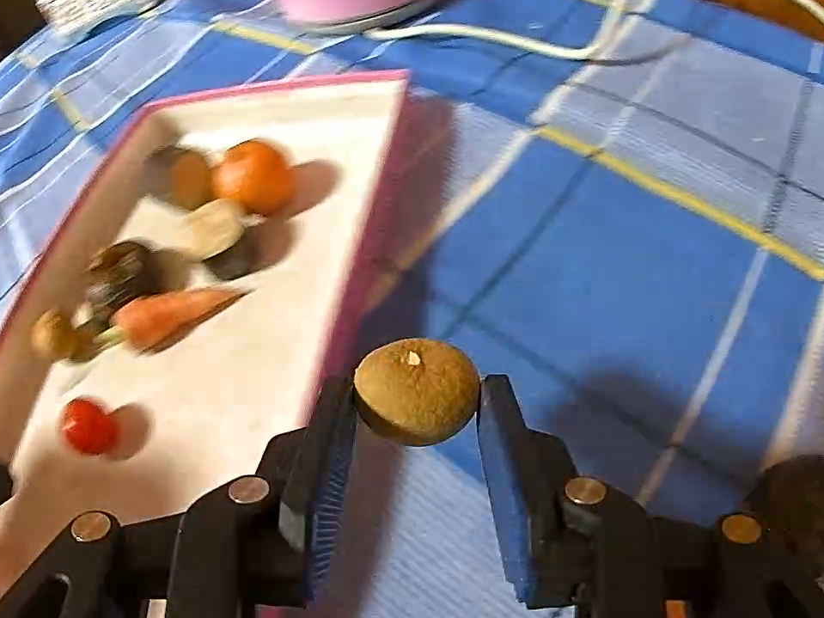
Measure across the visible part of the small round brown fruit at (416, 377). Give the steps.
Actual span ≈ 2.5 cm
Edge pixels: (416, 338), (416, 446)
Apparent span = 446 - 338 = 108 px
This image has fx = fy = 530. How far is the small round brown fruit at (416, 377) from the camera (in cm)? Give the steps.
Distance from the camera = focal length · actual span / apparent span = 530 · 2.5 / 108 = 12.3 cm
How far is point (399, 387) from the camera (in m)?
0.113
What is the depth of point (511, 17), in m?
0.348
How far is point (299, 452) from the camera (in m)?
0.088
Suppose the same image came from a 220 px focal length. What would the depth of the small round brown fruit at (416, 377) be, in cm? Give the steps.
Distance from the camera = focal length · actual span / apparent span = 220 · 2.5 / 108 = 5.1 cm
